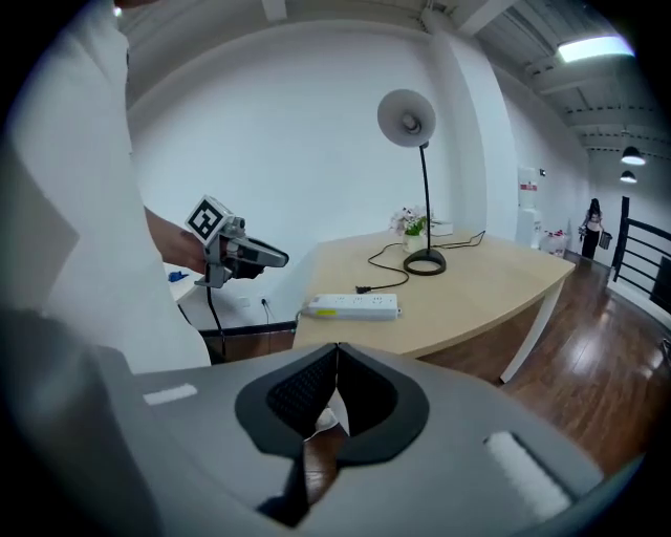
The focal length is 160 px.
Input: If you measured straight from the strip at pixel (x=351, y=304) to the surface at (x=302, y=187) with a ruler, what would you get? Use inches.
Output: approximately 37.4 inches
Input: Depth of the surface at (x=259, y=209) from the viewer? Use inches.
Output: approximately 40.9 inches
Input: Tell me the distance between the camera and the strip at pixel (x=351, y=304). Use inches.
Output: approximately 13.4 inches
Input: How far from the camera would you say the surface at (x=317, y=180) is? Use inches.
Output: approximately 39.1 inches
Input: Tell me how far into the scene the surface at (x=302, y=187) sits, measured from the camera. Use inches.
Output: approximately 39.5 inches
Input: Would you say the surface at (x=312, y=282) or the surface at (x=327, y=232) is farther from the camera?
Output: the surface at (x=327, y=232)
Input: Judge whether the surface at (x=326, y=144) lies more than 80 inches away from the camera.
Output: no
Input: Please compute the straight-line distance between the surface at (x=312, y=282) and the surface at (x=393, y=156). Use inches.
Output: approximately 41.0 inches
